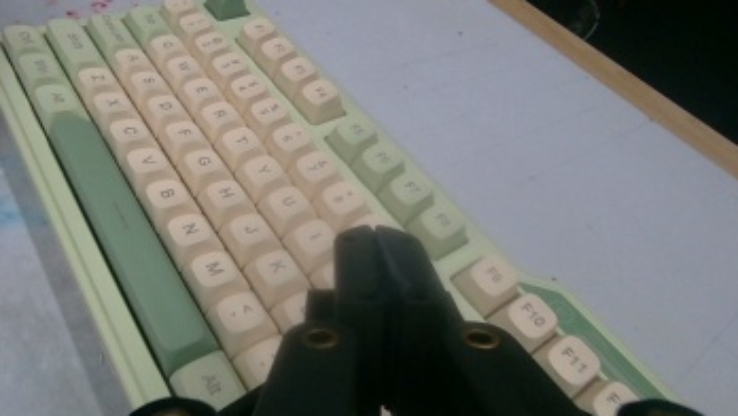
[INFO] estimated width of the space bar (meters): 0.016
